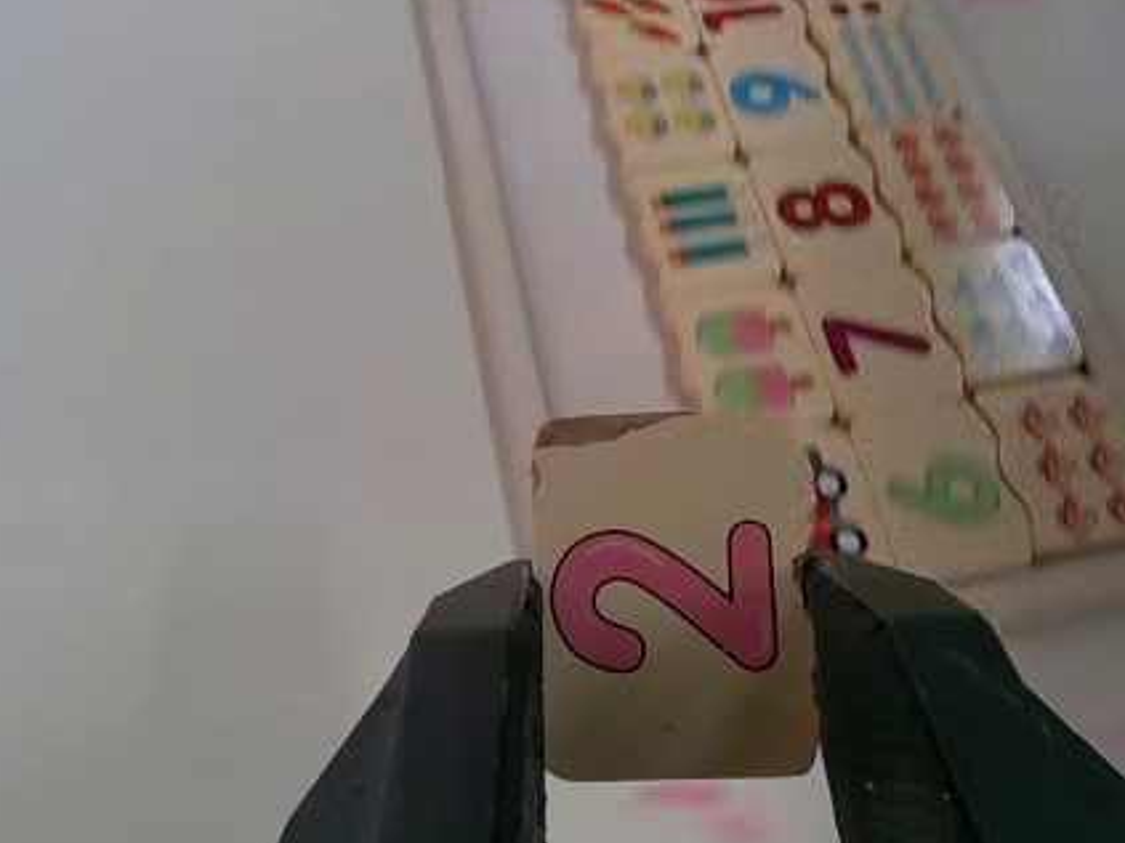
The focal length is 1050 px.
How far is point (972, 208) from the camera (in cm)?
23.6
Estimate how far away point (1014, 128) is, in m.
0.254
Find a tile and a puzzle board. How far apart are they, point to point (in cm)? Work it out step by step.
Tile: pixel (1067, 456), depth: about 20.7 cm
Puzzle board: pixel (738, 195), depth: about 23.6 cm
Difference across the image: about 8.5 cm
Depth difference = 23.6 - 20.7 = 2.9 cm
Total distance = sqrt(difference across the image^2 + depth difference^2) = sqrt(8.5^2 + 2.9^2) = 9.0 cm
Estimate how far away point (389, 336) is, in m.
0.220
